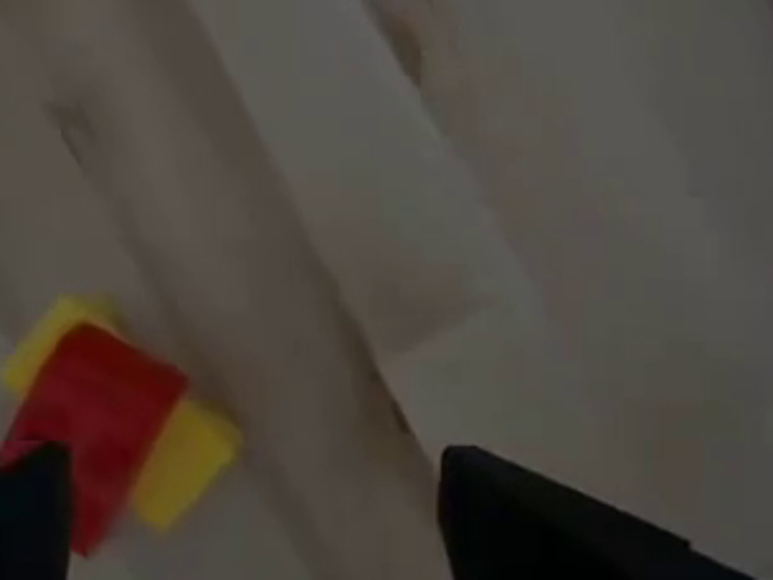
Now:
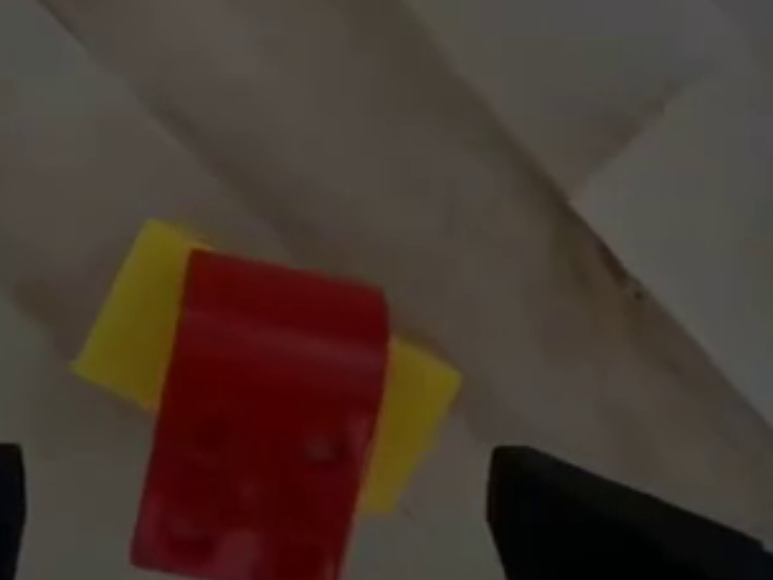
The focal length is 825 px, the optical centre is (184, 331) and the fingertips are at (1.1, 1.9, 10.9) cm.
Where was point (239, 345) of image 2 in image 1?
[85, 383]
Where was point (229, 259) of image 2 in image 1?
[96, 330]
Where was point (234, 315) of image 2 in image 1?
[87, 365]
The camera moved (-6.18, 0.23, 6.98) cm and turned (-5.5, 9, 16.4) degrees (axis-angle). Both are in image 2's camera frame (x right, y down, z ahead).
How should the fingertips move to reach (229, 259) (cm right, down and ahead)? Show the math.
In image 1: (96, 330)
Lens distortion: small
Corrected for the turn = (96, 330) rotated by (5.5, -9, -16.4) degrees = (-45, 295)
Shift in x = -45 - 229 = -274 px
Pixels from centre = -45 - 184 = -229 px
Depth = (focal length * move right - pixels from centre * move ahead) / shift = (825 * (-6.18) - (-229) * 6.98) / (-274) = (-5098.5 - (-1598.42)) / (-274) = -3500.08 / (-274) = 12.8 cm
Right of the camera = (x - centre x) * depth / focal length = (229 - 184) * 12.8 / 825 = 0.7 cm
Down from the camera = (y - centre y) * depth / focal length = (259 - 331) * 12.8 / 825 = -1.1 cm
From the fingertips = (right, down, depth) - fingertips = (0.7, -1.1, 12.8) - (1.1, 1.9, 10.9) = (-0.4, -3.0, 1.9) cm
Between the fingers? no
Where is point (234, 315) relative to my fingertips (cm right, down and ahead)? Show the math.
In image 1: (87, 365)
Lens distortion: small
Corrected for the turn = (87, 365) rotated by (5.5, -9, -16.4) degrees = (-43, 332)
Shift in x = -43 - 234 = -277 px
Pixels from centre = -43 - 184 = -227 px
Depth = (focal length * move right - pixels from centre * move ahead) / shift = (825 * (-6.18) - (-227) * 6.98) / (-277) = (-5098.5 - (-1584.46)) / (-277) = -3514.04 / (-277) = 12.7 cm
Right of the camera = (x - centre x) * depth / focal length = (234 - 184) * 12.7 / 825 = 0.8 cm
Down from the camera = (y - centre y) * depth / focal length = (315 - 331) * 12.7 / 825 = -0.2 cm
From the fingertips = (right, down, depth) - fingertips = (0.8, -0.2, 12.7) - (1.1, 1.9, 10.9) = (-0.3, -2.1, 1.8) cm
Between the fingers? no
